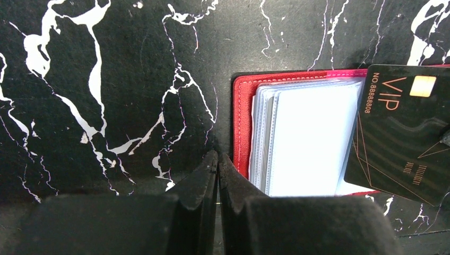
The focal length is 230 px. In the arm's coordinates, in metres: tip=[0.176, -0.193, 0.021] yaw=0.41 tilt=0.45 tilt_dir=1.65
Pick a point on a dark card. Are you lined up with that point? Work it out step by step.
Dark card: pixel (399, 158)
Where the gripper would land: (215, 151)
Error right in the image ~ 0.109 m
Error up in the image ~ 0.006 m, ignoring height (the point only appears below the landing spot because of the viewpoint)
Image right, in the arm's axes = (cos(yaw), sin(yaw)) = (cos(0.41), sin(0.41)) = (0.917, 0.399)
Image up, in the arm's axes = (-sin(yaw), cos(yaw)) = (-0.399, 0.917)
Move = error right * image right + error up * image up = 0.109 * (0.917, 0.399) + 0.006 * (-0.399, 0.917) = (0.098, 0.049) m
New position = tip + move = (0.176, -0.193) + (0.098, 0.049) = (0.274, -0.144) m
Length of the move = sqrt(0.098**2 + 0.049**2) = 0.110 m
Lined up (within 0.02 m)? 0.110 >= 0.02, so no
